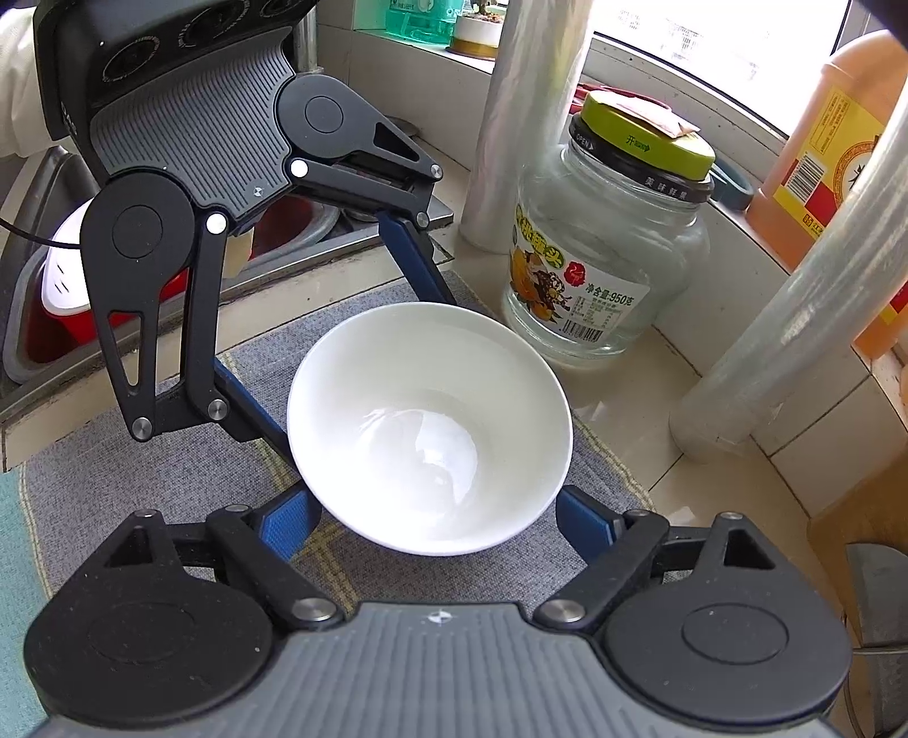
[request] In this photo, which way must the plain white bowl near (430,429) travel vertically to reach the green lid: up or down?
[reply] Up.
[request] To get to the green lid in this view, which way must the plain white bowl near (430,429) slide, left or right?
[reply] Right.
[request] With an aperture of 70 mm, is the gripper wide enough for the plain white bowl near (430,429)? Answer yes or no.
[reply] No.
